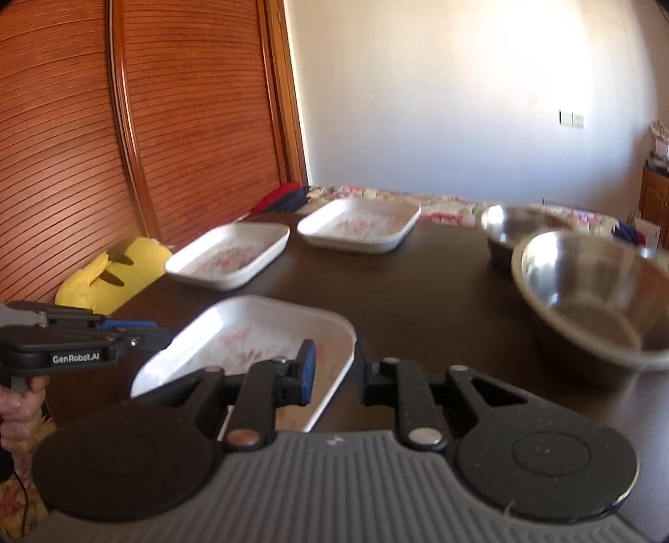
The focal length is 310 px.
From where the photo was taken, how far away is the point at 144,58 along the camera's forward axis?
24.64 inches

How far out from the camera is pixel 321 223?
1.496 ft

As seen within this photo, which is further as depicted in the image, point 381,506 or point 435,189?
point 435,189

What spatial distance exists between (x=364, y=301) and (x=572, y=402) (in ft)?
0.66

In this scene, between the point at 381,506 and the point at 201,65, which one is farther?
the point at 201,65

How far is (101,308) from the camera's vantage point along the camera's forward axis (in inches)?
22.58

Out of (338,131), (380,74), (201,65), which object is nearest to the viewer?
(201,65)

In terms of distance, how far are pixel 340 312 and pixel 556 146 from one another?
78.84 inches

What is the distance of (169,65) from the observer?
0.71 m

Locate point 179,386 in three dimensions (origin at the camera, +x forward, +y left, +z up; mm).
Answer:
(74, 43, -31)

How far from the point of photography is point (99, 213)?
0.67m

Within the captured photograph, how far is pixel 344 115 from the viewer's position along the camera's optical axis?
2046 millimetres

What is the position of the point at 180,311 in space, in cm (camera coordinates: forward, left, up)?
(31.1, 17.1, -4.1)

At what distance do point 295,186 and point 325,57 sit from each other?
4.215 feet

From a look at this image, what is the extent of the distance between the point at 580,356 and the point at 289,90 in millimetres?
2407

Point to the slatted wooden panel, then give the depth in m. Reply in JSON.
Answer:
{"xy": [83, 150], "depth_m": 0.582}

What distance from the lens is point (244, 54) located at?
0.97 m

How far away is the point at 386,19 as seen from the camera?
1.54m
